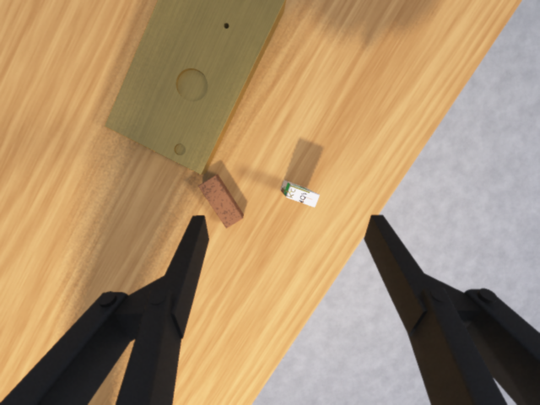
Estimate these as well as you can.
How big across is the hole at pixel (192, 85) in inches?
1.2 in.
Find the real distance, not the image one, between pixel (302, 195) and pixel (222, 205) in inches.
3.4 in.
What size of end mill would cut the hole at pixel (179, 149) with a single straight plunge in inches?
0.4 in.
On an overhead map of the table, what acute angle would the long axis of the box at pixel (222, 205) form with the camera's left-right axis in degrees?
59°.
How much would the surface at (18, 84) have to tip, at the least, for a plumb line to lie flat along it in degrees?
90°.
